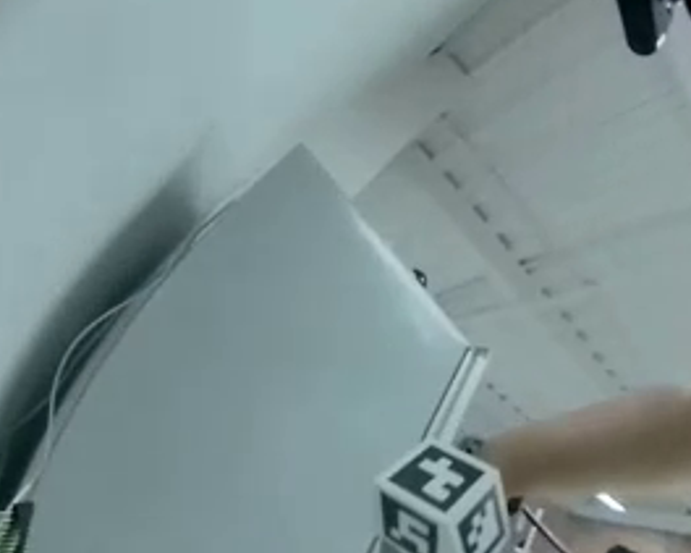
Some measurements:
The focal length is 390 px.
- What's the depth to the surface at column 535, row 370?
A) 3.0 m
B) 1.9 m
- A
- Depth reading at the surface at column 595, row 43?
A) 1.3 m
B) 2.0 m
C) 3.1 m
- A
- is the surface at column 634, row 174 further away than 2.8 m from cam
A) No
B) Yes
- A
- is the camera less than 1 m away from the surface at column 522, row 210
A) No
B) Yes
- A
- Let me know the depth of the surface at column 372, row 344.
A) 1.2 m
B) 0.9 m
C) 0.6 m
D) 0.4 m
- C
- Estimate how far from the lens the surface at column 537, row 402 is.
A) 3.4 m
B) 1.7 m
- A
